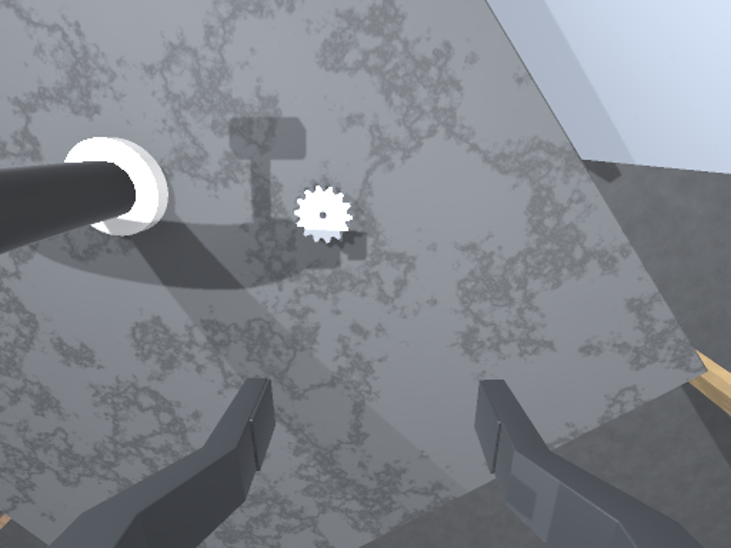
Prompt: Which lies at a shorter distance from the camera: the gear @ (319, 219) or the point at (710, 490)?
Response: the gear @ (319, 219)

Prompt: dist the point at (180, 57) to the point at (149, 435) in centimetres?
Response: approx. 43.0 centimeters

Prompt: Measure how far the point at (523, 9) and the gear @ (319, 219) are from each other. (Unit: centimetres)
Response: approx. 88.4 centimeters

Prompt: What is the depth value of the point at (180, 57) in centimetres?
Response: approx. 32.6 centimeters

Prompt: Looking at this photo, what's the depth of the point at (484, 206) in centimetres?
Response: approx. 35.4 centimeters

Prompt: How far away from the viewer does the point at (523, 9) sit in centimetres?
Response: approx. 88.3 centimeters

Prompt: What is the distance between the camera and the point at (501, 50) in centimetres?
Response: approx. 31.1 centimeters

